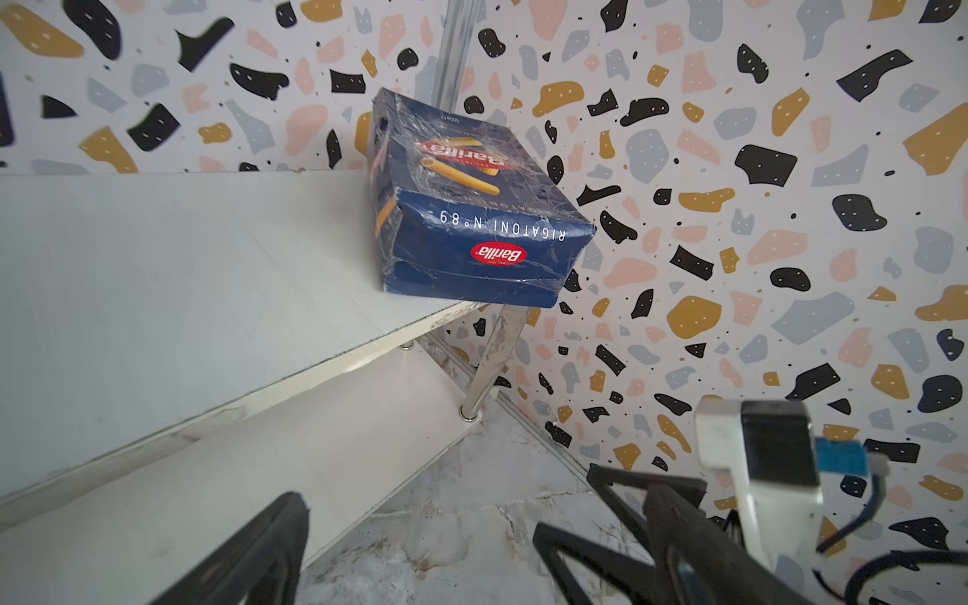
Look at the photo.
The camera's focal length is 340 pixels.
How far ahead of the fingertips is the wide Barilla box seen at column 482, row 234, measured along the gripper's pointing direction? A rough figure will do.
Roughly 14 centimeters ahead of the tips.

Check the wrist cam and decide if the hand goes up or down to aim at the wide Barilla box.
I'd say up.

